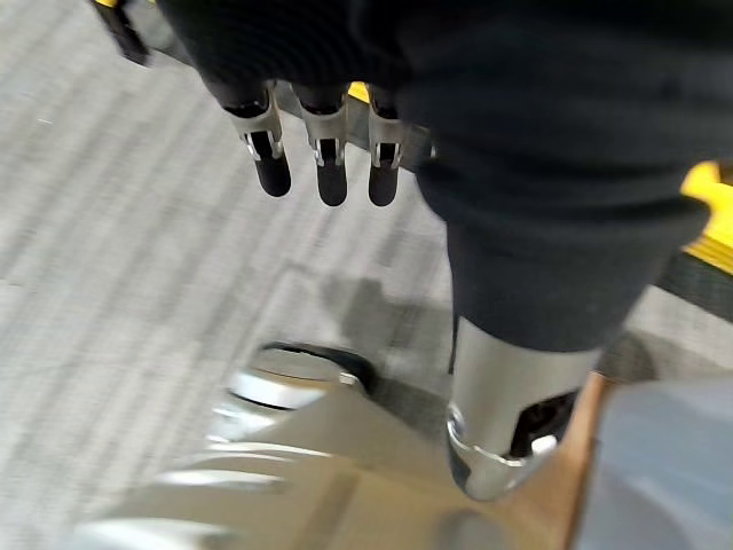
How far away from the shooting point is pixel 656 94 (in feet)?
0.14

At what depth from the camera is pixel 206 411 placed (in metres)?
0.51

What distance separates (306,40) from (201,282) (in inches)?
22.03

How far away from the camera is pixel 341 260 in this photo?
0.57 m

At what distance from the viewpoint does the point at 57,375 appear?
511mm

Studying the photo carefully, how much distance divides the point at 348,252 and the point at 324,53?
51.3cm

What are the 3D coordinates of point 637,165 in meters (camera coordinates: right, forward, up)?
(0.037, 0.049, 0.017)

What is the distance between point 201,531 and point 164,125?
2.241 ft

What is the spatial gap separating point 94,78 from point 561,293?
0.88 metres

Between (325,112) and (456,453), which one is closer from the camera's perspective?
(456,453)

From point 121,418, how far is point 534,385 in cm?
61.4

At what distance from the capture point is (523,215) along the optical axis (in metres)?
0.06

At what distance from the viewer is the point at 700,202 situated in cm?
5.4

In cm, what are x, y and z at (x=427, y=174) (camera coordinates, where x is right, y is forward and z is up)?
(1.0, 6.6, 2.1)

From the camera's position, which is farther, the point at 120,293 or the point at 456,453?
the point at 120,293

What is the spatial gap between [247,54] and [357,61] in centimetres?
2.5

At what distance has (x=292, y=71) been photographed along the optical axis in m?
0.07

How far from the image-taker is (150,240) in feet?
1.86

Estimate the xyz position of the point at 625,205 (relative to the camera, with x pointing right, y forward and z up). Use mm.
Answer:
(39, 54, 12)

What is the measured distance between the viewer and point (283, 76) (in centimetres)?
7.6

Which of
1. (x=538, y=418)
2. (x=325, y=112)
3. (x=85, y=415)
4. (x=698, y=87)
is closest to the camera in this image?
(x=698, y=87)

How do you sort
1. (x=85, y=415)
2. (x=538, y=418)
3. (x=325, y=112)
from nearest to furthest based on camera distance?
1. (x=538, y=418)
2. (x=325, y=112)
3. (x=85, y=415)

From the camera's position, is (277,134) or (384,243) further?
(384,243)
